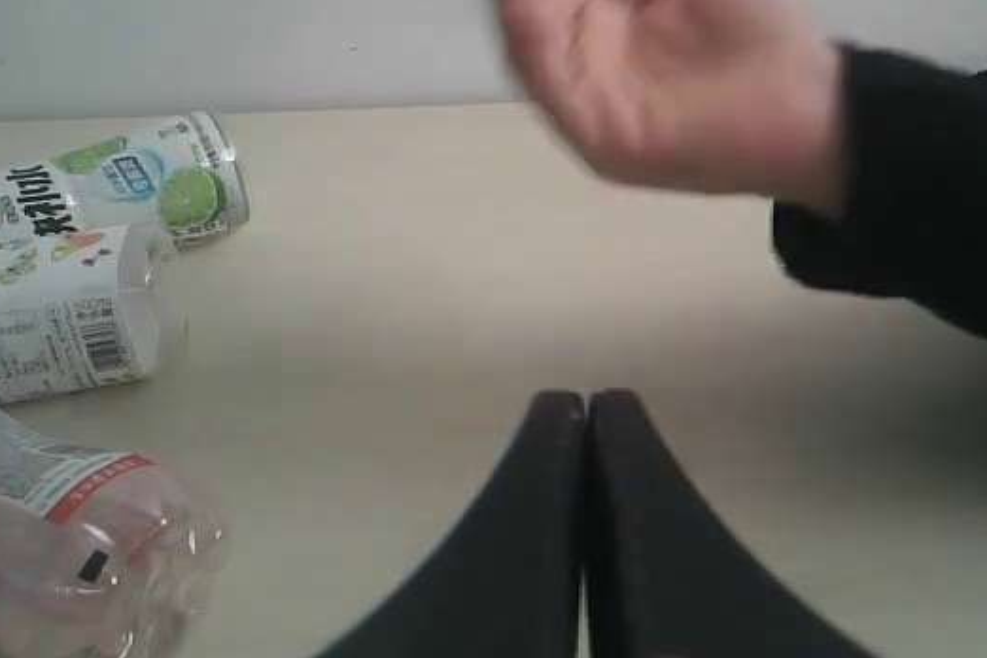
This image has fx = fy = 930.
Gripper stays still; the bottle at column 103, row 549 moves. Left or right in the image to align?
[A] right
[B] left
A

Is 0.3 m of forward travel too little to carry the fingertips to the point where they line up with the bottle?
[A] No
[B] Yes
A

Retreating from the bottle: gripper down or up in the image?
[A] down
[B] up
B

